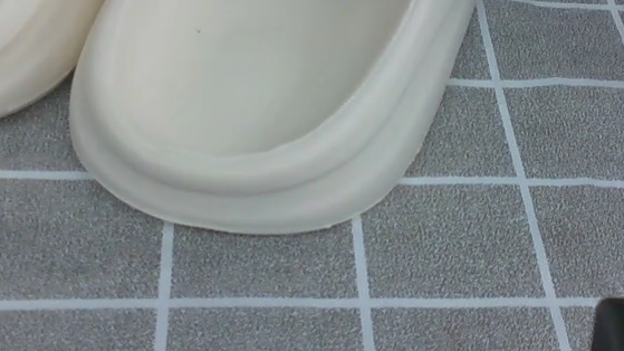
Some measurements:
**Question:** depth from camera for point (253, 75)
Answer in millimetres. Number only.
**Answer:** 321

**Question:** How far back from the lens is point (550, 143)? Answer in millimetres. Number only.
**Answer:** 336

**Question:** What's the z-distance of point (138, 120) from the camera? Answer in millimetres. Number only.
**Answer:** 294

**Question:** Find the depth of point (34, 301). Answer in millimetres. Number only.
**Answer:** 280

